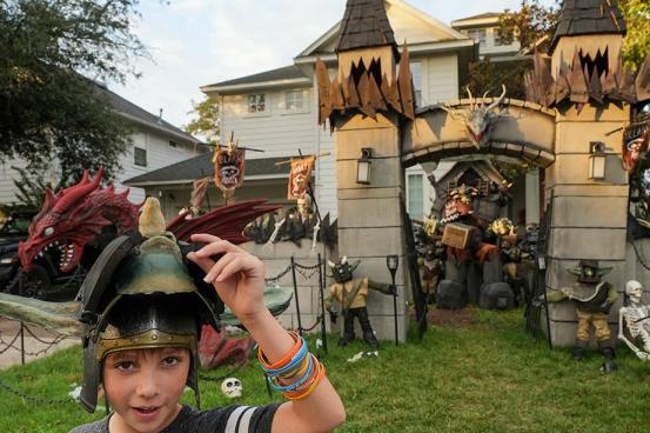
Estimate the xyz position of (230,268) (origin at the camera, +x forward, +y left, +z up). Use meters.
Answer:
(1.21, 0.21, -0.12)

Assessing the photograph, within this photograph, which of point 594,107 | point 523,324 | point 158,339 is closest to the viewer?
point 158,339

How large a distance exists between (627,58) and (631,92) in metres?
2.81

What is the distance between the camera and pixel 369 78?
8.56m

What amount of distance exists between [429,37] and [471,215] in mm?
9133

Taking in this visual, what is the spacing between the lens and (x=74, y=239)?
5172mm

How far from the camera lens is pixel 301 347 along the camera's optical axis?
131 centimetres

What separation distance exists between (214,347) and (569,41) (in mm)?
6894

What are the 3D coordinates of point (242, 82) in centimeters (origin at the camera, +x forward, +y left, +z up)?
(2107, 312, 508)

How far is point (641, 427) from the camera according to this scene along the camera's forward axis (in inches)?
185

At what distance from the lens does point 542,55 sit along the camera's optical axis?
856cm

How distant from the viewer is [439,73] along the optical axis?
18.7 meters

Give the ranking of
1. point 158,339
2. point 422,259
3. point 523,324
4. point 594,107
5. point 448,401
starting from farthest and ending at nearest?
point 422,259 > point 523,324 > point 594,107 > point 448,401 > point 158,339

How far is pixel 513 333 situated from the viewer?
917 centimetres

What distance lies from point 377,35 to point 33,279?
8.81m

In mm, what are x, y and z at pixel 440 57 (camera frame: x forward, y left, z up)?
(18725, -4049, 5480)

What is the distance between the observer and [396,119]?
8703mm

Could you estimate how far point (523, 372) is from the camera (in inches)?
268

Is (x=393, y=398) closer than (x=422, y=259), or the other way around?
(x=393, y=398)

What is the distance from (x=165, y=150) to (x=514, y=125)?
2144 cm

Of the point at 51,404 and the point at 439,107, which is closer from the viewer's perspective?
the point at 51,404

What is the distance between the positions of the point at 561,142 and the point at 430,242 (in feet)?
19.7

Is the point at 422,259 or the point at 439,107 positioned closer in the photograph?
the point at 439,107
